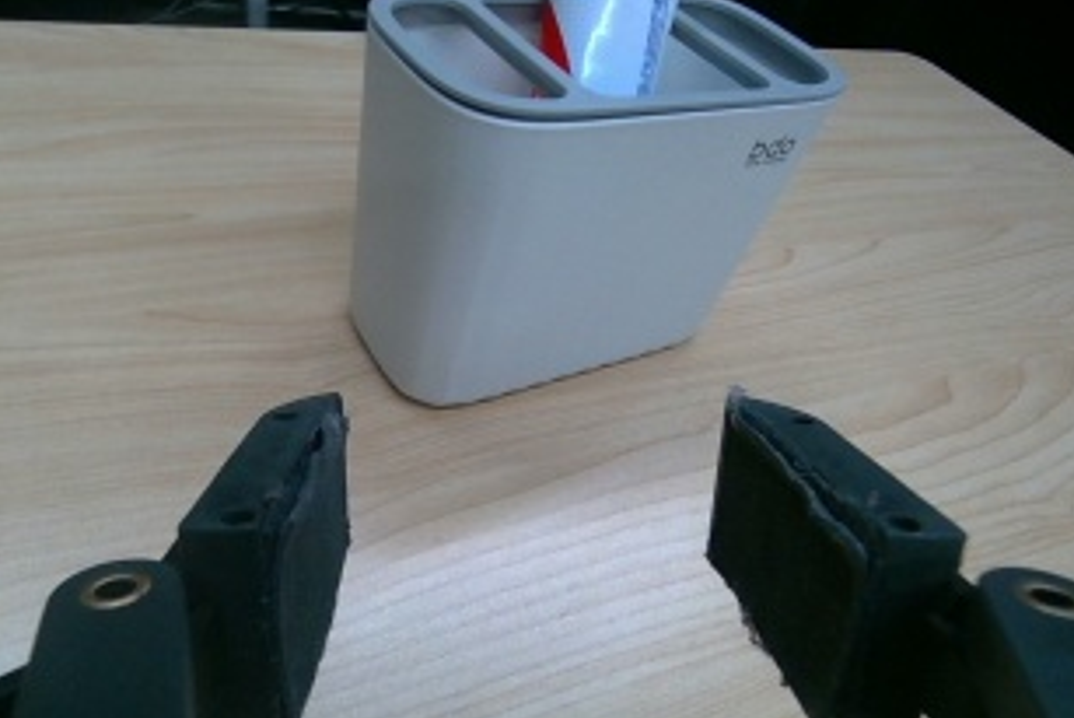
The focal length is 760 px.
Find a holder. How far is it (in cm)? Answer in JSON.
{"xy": [575, 201], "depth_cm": 21.1}
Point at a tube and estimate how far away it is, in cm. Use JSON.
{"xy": [606, 40], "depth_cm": 23.3}
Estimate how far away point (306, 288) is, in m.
0.29
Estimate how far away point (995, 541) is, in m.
0.28
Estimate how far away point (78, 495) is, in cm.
21.9
